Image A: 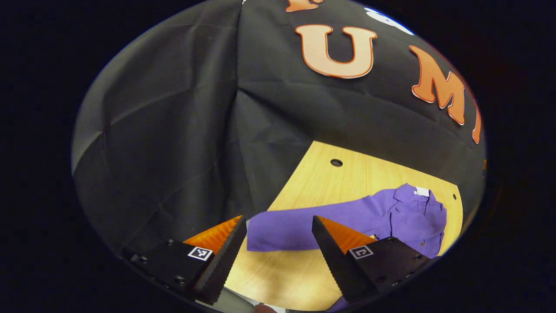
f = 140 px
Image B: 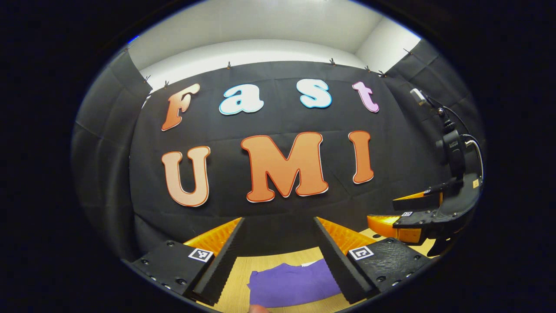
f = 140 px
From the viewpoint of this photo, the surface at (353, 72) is 81 cm away.
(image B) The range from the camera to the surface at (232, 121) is 64 cm.
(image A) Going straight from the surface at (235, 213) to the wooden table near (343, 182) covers 83 cm.
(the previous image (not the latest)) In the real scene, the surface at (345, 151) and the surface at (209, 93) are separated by 71 cm, point to point.
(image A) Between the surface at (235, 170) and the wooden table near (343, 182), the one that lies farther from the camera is the surface at (235, 170).
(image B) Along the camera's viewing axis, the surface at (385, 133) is 71 cm out.
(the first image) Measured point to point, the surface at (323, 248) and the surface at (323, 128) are 62 cm apart.
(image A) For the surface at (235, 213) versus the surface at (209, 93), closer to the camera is the surface at (209, 93).
